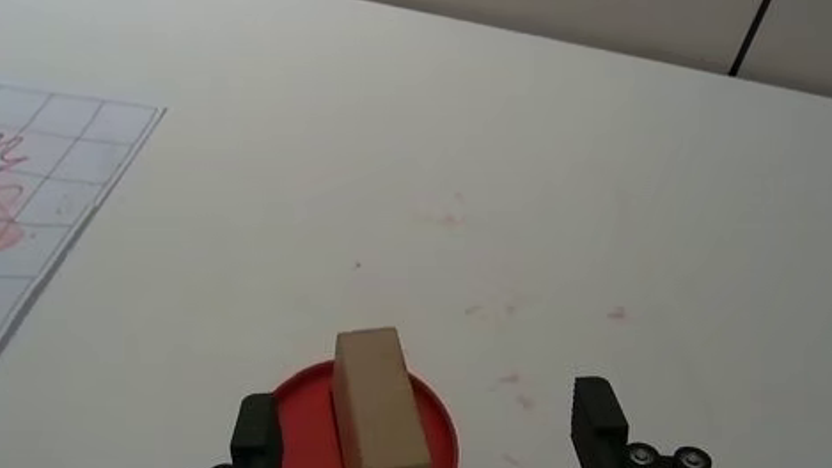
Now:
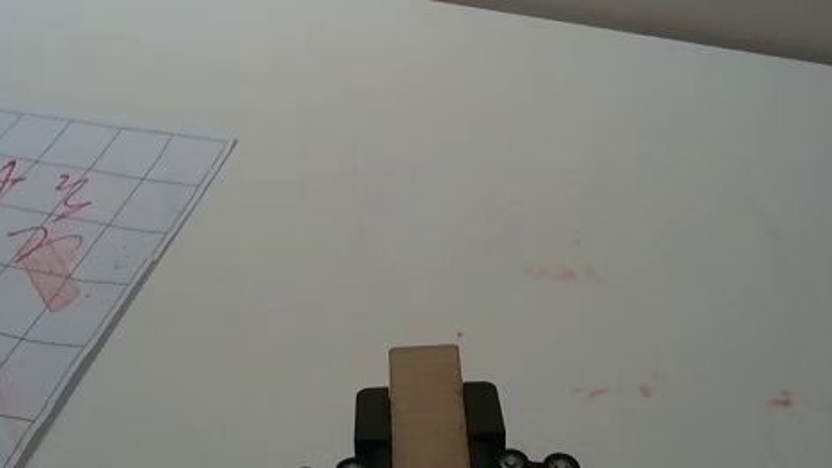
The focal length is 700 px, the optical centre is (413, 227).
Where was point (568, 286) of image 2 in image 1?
[454, 232]
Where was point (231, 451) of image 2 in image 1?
[171, 359]
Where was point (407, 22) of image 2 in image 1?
[314, 10]
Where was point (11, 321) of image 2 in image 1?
out of view
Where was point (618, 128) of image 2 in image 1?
[497, 108]
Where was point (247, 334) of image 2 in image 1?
[180, 268]
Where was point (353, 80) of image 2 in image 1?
[267, 59]
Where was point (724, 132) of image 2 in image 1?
[584, 113]
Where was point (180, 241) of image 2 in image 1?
[113, 193]
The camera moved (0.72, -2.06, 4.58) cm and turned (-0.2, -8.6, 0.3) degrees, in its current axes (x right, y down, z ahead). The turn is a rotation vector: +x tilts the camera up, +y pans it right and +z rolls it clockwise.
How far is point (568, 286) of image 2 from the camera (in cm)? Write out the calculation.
Same point in image 1: (454, 232)
Lens distortion: small
With the camera's turn undone = (454, 232) rotated by (0.2, 8.6, -0.3) degrees = (561, 229)
Parallax in y = 229 - 286 = -57 px
Pixels from centre = 229 - 227 = 2 px
Depth = (focal length × move down - pixels from centre × move ahead) / parallax = (700 × (-2.06) - 2 × 4.58) / (-57) = (-1442 - 9.16) / (-57) = -1451.16 / (-57) = 25.5 cm
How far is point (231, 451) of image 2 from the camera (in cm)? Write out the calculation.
Same point in image 1: (171, 359)
Lens distortion: small
With the camera's turn undone = (171, 359) rotated by (0.2, 8.6, -0.3) degrees = (284, 352)
Parallax in y = 352 - 451 = -99 px
Pixels from centre = 352 - 227 = 125 px
Depth = (focal length × move down - pixels from centre × move ahead) / parallax = (700 × (-2.06) - 125 × 4.58) / (-99) = (-1442 - 572.5) / (-99) = -2014.5 / (-99) = 20.3 cm
